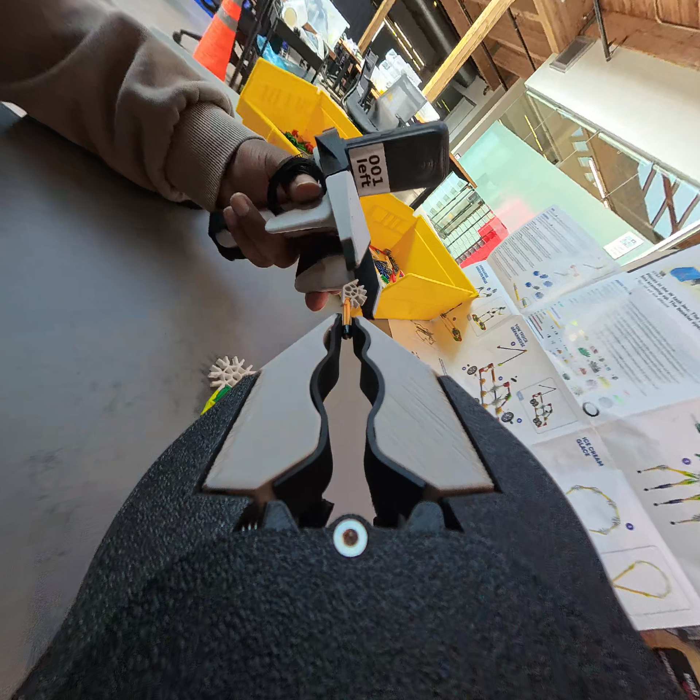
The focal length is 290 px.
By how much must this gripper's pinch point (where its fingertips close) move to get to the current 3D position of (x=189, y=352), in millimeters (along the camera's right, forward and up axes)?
(-119, 65, -16)

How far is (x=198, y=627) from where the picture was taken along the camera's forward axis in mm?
42

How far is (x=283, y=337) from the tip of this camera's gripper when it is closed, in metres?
0.15

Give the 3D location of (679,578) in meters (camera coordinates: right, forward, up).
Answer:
(0.322, 0.287, -0.224)

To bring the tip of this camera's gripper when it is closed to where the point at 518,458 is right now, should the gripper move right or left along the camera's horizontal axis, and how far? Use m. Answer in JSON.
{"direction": "right", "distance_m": 0.041}

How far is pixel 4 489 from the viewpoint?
12.6 centimetres

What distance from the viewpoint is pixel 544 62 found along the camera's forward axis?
4884mm

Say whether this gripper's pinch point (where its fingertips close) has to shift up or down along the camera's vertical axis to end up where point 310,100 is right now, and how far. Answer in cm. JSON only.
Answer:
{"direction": "up", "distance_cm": 51.8}

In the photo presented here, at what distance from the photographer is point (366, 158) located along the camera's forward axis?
246 mm

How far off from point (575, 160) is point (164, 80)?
18.701ft

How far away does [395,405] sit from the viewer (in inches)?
3.35

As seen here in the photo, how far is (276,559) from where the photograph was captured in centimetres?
4.9

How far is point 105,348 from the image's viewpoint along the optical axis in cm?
18.2

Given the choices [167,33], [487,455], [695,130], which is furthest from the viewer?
[695,130]

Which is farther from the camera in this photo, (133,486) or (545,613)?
(133,486)

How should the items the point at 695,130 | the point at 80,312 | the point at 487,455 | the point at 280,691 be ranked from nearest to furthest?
the point at 280,691 → the point at 487,455 → the point at 80,312 → the point at 695,130

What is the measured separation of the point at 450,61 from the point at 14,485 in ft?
19.89

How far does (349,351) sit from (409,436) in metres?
0.28

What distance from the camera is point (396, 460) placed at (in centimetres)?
6.9

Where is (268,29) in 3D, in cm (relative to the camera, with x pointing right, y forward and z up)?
(-54.2, 195.4, 213.4)

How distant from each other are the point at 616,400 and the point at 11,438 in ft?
1.76

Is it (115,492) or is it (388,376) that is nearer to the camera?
(388,376)

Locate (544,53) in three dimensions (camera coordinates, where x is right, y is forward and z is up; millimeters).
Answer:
(3204, 4828, 4882)

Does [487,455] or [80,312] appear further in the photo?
[80,312]

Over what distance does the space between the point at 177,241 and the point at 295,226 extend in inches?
6.57

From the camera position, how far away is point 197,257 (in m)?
0.27

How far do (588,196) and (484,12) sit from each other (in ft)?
9.13
